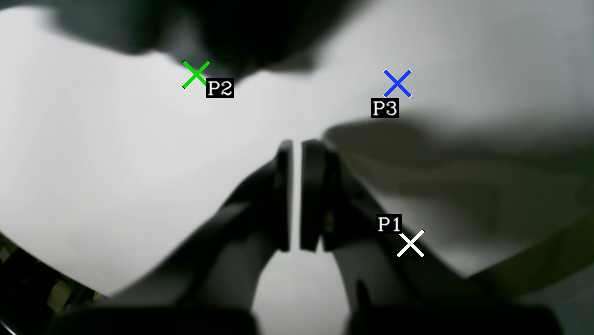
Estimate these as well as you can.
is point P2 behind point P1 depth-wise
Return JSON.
{"result": true}
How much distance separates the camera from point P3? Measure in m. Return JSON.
{"result_m": 0.101}
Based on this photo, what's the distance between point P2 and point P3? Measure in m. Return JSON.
{"result_m": 0.085}
